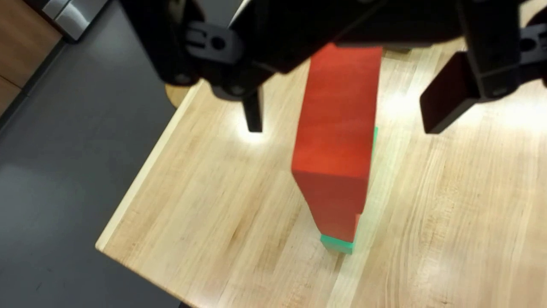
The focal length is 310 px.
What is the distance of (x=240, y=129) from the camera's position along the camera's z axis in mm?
435

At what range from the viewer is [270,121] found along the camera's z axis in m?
0.43

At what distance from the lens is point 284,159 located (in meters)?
0.41

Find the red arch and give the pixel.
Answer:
[339, 115]

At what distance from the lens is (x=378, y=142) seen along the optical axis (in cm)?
38.3

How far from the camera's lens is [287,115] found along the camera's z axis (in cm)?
42.7

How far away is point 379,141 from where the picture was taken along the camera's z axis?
38.3 centimetres
